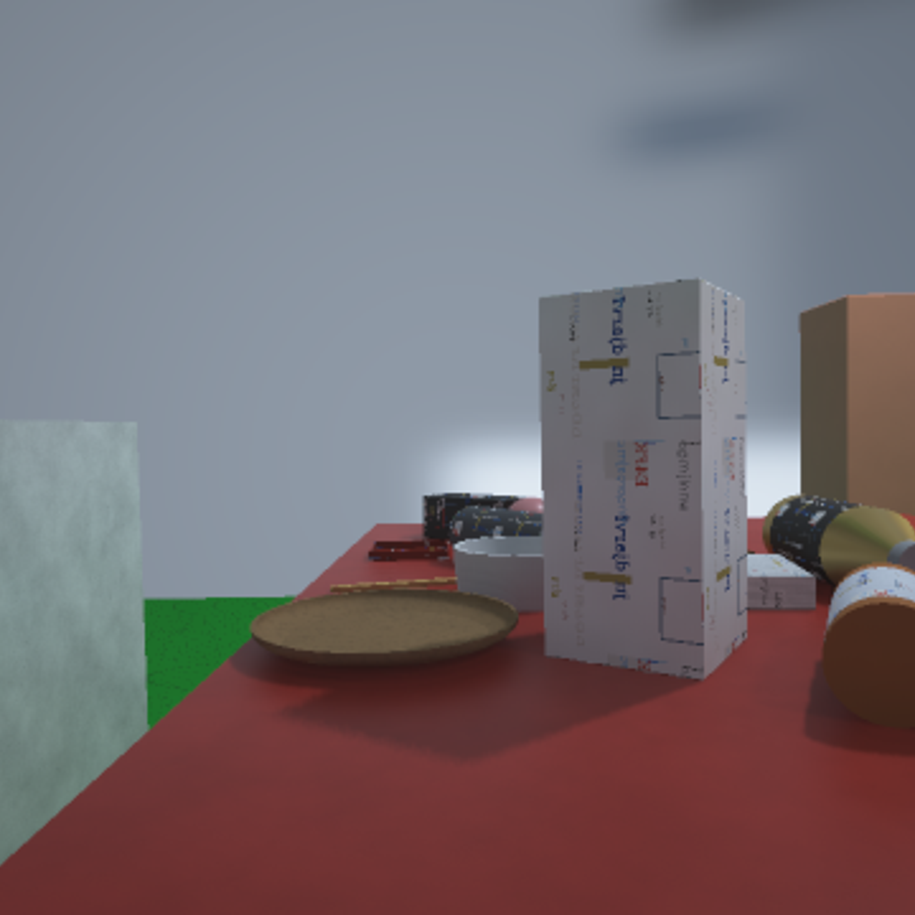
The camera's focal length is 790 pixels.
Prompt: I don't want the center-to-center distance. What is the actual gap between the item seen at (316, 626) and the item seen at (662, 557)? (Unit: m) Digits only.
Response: 0.020

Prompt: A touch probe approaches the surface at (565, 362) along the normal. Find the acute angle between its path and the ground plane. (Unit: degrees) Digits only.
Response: 0

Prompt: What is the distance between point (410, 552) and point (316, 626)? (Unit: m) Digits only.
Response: 0.274

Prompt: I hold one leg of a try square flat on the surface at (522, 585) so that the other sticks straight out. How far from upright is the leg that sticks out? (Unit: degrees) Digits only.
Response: 83

